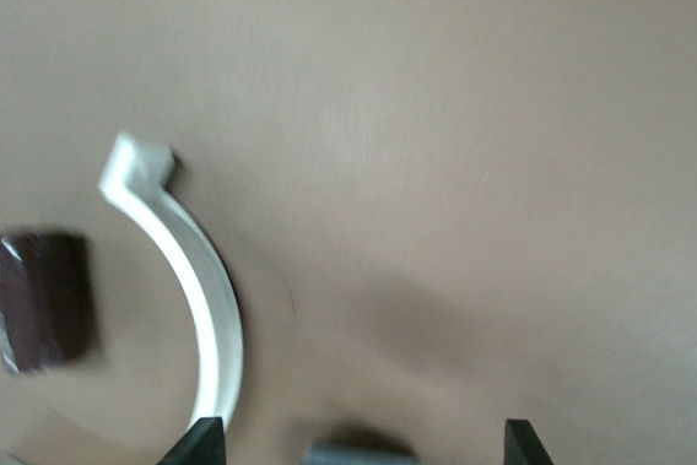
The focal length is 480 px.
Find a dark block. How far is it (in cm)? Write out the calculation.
Pixel: (44, 299)
Endpoints: (45, 232), (45, 368)
Span in pixels = 368 - 232 = 136 px
True span ≈ 5.9 cm
Distance = focal length · true span / span in pixels = 480 · 5.9 / 136 = 20.8 cm
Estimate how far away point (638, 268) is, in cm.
18.8
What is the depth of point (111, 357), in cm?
22.4
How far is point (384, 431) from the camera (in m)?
0.21
